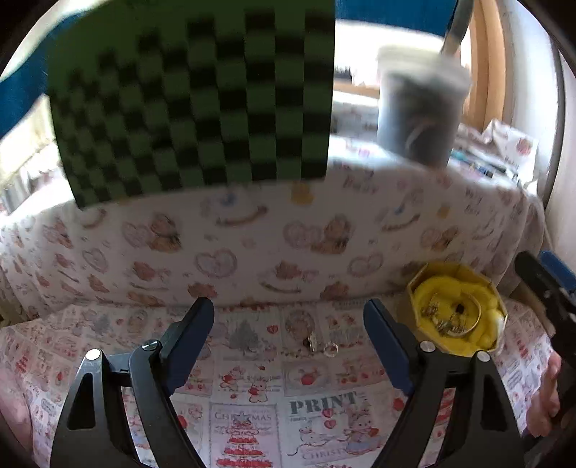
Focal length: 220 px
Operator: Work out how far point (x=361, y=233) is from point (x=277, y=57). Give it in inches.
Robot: 5.5
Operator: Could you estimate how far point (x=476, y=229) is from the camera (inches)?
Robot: 7.0
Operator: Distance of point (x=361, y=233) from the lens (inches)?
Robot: 6.7
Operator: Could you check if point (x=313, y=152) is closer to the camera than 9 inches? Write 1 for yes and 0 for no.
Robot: 1
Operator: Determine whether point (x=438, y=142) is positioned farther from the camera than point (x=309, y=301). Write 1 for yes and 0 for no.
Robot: 0
